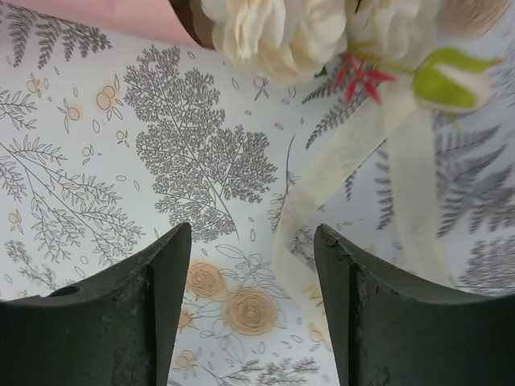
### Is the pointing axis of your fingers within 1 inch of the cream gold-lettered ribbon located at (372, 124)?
no

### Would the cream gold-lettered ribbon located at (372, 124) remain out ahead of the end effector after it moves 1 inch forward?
yes

